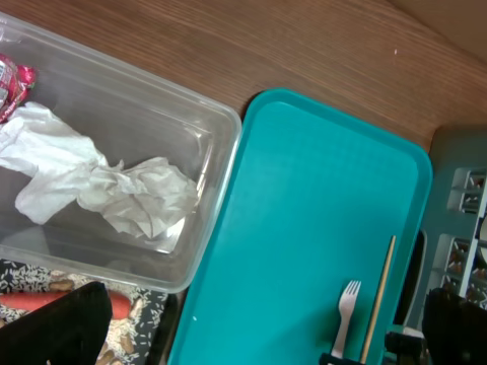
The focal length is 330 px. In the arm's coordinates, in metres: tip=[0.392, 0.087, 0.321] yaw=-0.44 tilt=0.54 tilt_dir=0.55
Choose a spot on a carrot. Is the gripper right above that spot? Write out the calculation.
Carrot: pixel (17, 300)
Spot straight below the gripper: (184, 209)
Error right in the image ~ -0.170 m
Error up in the image ~ -0.097 m
Image right, in the arm's axes = (cos(yaw), sin(yaw)) = (cos(-0.44), sin(-0.44)) = (0.905, -0.426)
Image up, in the arm's axes = (-sin(yaw), cos(yaw)) = (0.426, 0.905)
Move = error right * image right + error up * image up = -0.170 * (0.905, -0.426) + (-0.097) * (0.426, 0.905) = (-0.195, -0.015) m
New position = tip + move = (0.392, 0.087) + (-0.195, -0.015) = (0.197, 0.072) m
Distance to move = sqrt((-0.195)**2 + (-0.015)**2) = 0.196 m
Lined up (within 0.02 m)? 0.196 >= 0.02, so no
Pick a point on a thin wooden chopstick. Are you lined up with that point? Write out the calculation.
Thin wooden chopstick: pixel (392, 244)
Spot straight below the gripper: (184, 209)
Error right in the image ~ 0.305 m
Error up in the image ~ -0.060 m
Image right, in the arm's axes = (cos(yaw), sin(yaw)) = (cos(-0.44), sin(-0.44)) = (0.905, -0.426)
Image up, in the arm's axes = (-sin(yaw), cos(yaw)) = (0.426, 0.905)
Move = error right * image right + error up * image up = 0.305 * (0.905, -0.426) + (-0.060) * (0.426, 0.905) = (0.250, -0.184) m
New position = tip + move = (0.392, 0.087) + (0.250, -0.184) = (0.642, -0.097) m
Distance to move = sqrt(0.250**2 + (-0.184)**2) = 0.310 m
Lined up (within 0.02 m)? 0.310 >= 0.02, so no
